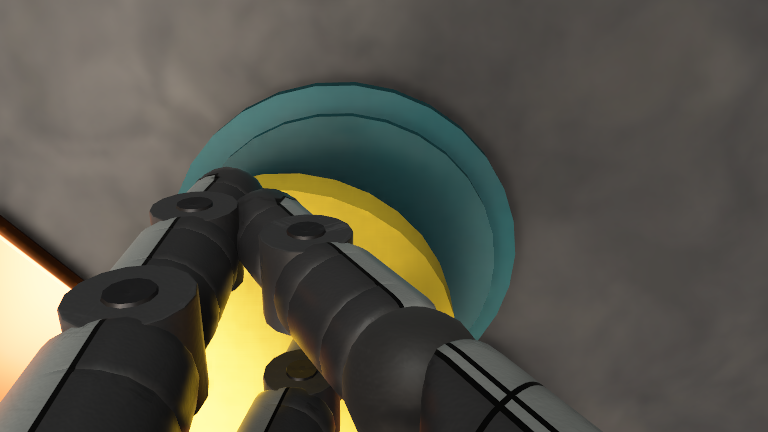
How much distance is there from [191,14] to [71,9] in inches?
1.40

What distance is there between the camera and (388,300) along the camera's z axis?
3.15 inches

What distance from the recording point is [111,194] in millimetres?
198

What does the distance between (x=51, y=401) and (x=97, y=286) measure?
0.97 inches

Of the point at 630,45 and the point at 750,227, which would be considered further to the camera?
the point at 750,227

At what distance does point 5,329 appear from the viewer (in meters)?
0.210

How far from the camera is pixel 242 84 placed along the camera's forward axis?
0.604 ft

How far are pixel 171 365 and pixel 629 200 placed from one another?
0.169m

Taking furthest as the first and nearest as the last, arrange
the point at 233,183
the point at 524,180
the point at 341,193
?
the point at 524,180 > the point at 341,193 > the point at 233,183

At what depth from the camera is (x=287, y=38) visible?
0.179 m

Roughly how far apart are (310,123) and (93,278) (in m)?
0.102

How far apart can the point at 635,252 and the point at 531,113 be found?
64 millimetres

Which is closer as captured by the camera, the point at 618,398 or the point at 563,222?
the point at 563,222

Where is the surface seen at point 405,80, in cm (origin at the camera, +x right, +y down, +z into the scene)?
(0.7, -4.2, 18.3)

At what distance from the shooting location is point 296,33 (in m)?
0.178

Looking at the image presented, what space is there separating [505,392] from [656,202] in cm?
16.0

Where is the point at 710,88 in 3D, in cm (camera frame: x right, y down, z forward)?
(10.2, -4.0, 18.4)

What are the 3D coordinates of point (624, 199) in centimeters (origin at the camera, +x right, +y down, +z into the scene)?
(8.1, -0.6, 19.8)

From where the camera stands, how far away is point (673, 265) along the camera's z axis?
0.681 feet

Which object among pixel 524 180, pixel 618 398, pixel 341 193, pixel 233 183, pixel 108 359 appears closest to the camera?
pixel 108 359

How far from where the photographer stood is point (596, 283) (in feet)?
0.691

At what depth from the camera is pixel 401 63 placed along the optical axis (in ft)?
0.595

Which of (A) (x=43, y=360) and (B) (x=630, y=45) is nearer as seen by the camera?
(A) (x=43, y=360)
